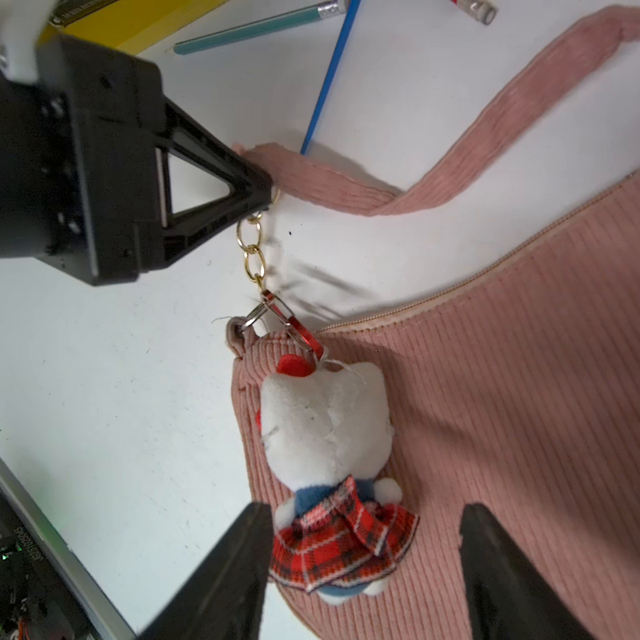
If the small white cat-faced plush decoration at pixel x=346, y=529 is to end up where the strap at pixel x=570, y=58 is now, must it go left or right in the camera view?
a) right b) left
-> a
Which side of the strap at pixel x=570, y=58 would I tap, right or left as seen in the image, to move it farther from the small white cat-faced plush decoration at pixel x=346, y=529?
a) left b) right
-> a
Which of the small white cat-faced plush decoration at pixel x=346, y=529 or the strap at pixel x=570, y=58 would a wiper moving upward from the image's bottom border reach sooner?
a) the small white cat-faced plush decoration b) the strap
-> a
